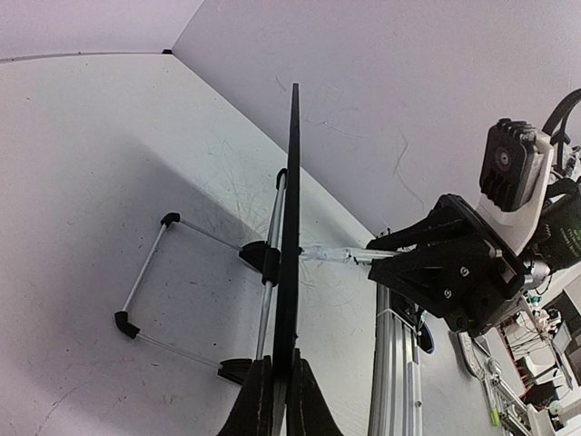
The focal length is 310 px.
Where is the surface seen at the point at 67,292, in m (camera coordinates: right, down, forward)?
(-0.177, 0.065, 0.206)

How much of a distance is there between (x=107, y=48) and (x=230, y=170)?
0.395 meters

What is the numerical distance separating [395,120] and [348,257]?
58.2 cm

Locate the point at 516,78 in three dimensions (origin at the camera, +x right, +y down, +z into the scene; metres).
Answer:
(0.544, -0.310, 0.528)

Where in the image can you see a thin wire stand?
(147, 263)

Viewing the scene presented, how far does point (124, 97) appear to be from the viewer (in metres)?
0.435

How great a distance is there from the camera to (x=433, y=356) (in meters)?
0.531

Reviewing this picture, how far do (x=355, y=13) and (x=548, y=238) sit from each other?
61.8 centimetres

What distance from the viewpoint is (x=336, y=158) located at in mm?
721

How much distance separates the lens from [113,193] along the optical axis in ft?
1.007

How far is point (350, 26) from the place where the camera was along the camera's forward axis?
59.9cm

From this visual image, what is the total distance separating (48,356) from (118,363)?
0.185 ft

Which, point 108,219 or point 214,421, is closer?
point 214,421

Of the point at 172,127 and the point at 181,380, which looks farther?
the point at 172,127

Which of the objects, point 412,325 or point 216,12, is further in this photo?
point 216,12

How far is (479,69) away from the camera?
0.551 m

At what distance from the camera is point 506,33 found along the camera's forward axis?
19.45 inches

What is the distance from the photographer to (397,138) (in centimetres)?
66.9
